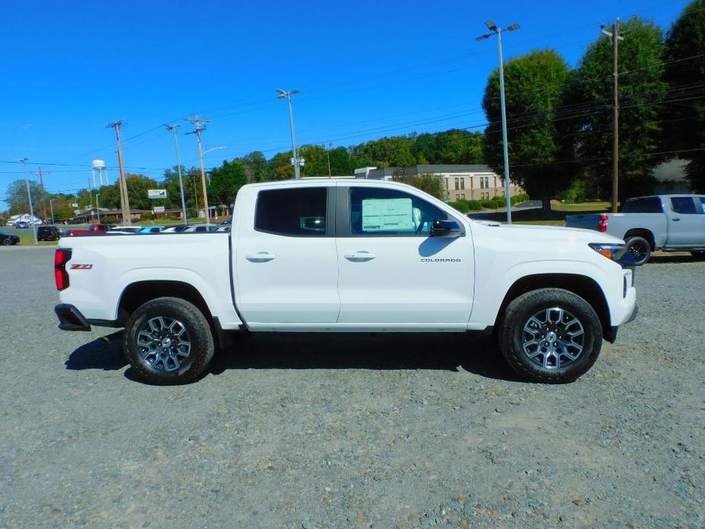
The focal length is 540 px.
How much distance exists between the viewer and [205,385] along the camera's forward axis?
528 centimetres

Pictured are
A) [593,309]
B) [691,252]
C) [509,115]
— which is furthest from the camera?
[509,115]

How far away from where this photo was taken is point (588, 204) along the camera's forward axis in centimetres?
6769

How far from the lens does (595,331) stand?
189 inches

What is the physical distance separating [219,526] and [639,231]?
43.2ft

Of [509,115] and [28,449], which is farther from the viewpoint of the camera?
[509,115]

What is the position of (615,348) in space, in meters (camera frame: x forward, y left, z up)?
(5.97, -2.91, -0.93)

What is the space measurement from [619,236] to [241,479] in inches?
485

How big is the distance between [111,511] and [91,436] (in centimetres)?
119

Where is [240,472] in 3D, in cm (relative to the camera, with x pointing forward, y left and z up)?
(355, 74, -137)

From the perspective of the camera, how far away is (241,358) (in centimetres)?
616

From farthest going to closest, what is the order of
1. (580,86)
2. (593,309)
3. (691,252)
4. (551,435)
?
(580,86)
(691,252)
(593,309)
(551,435)

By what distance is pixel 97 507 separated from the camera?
3.20 m

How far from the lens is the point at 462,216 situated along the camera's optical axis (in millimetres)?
5004

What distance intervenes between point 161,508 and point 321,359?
298cm

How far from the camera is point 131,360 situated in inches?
205

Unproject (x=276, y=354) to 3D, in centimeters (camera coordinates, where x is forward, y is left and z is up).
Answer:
(631, 89, -105)

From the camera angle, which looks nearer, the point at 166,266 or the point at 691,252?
the point at 166,266

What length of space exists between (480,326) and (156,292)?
322 centimetres

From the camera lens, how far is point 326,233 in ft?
16.7

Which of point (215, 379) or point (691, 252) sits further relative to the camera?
point (691, 252)

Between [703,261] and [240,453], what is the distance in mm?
14273

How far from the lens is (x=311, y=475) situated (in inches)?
138
